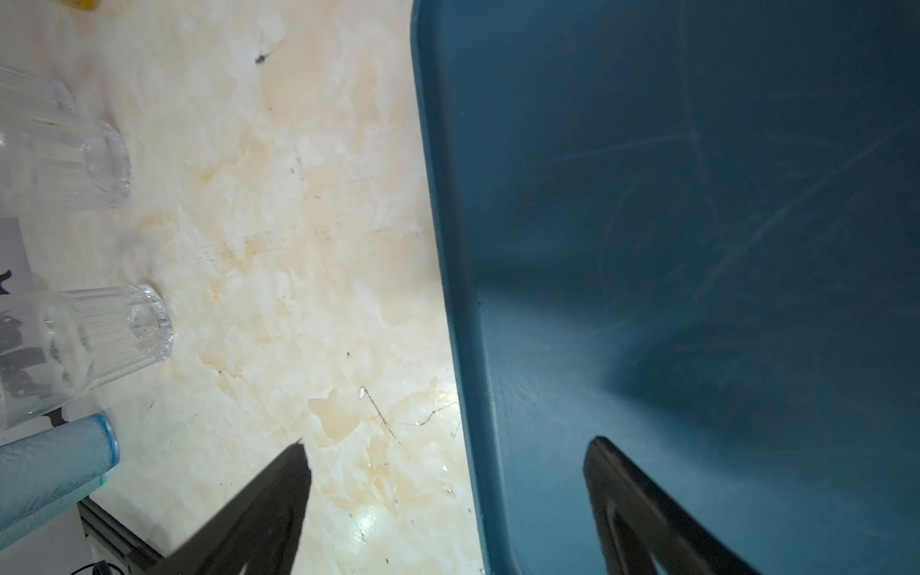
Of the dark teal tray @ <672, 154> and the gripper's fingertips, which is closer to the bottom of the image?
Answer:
the gripper's fingertips
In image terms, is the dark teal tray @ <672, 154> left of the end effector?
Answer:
no
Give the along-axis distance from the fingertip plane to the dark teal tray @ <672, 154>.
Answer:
about 1.7in
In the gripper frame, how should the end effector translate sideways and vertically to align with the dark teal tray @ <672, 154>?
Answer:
2.7in right; 3.0in up
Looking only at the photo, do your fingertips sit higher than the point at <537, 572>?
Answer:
yes
